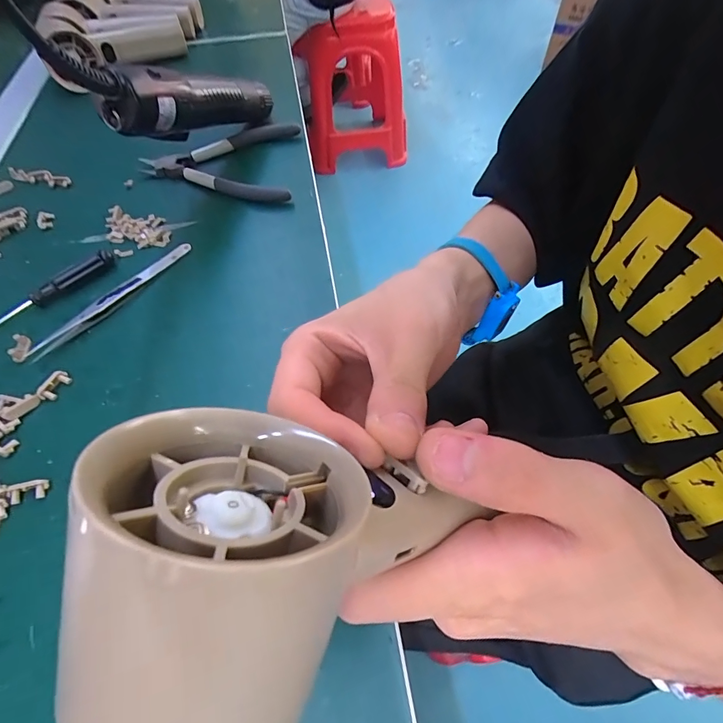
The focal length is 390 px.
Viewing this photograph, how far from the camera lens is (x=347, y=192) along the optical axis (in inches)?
61.31

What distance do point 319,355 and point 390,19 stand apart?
4.989ft

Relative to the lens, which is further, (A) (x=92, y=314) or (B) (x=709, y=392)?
(A) (x=92, y=314)

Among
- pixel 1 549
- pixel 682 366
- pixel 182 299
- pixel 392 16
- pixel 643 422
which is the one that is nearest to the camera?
pixel 1 549

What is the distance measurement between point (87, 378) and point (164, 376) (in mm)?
47

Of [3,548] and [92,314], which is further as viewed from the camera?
[92,314]

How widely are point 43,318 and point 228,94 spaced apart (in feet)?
0.775

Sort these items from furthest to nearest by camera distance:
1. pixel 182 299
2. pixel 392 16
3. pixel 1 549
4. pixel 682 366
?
1. pixel 392 16
2. pixel 182 299
3. pixel 682 366
4. pixel 1 549

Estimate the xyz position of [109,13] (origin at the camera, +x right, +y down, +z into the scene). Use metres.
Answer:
(-0.307, -0.422, 0.478)

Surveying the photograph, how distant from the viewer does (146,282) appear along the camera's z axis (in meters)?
0.285

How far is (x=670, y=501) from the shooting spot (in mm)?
272

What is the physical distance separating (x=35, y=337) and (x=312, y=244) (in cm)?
20.2

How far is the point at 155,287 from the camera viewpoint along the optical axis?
0.932 ft

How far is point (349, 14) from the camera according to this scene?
125.9 centimetres

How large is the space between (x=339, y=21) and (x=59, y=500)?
61.32 inches

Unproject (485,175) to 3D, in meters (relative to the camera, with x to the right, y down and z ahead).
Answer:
(0.112, -0.167, 0.353)

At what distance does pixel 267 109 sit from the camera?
15.44 inches

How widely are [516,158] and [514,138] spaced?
0.058 ft

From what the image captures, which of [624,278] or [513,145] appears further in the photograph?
[513,145]

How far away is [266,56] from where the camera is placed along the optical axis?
54.9cm

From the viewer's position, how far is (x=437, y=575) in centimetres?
11.2

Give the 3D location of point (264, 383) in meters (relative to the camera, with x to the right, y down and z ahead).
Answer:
(-0.062, 0.014, 0.249)

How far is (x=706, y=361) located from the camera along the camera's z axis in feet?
0.681
